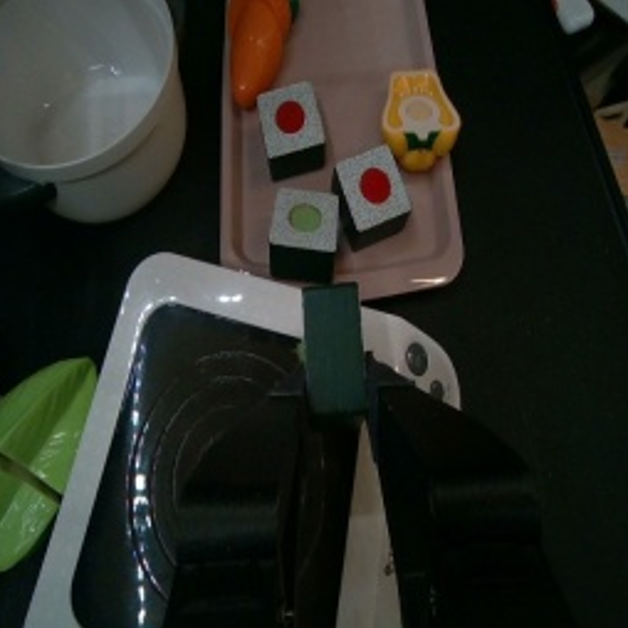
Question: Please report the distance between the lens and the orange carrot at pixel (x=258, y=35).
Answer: approx. 27 centimeters

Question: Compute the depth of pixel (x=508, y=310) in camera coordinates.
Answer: approx. 25 centimeters

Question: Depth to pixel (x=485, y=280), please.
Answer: approx. 25 centimeters

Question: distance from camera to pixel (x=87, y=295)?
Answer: approx. 25 centimeters

